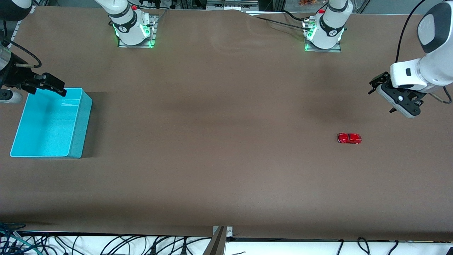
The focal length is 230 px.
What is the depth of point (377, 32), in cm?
128.0
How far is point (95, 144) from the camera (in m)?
1.080
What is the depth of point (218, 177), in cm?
103.0
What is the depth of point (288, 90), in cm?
116.6
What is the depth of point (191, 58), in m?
1.228
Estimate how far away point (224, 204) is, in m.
0.995
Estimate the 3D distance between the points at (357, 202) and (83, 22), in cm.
168.6
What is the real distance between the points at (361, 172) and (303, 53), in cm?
65.8
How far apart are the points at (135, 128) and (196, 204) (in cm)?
46.5
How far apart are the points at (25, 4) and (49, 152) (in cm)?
81.2
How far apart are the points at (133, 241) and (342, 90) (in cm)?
119.0
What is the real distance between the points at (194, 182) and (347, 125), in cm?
76.8
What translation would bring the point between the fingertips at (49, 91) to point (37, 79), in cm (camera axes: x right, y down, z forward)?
4.3, -1.8, -9.5
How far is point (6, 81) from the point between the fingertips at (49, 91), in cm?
14.5
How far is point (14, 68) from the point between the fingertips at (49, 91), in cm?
15.9
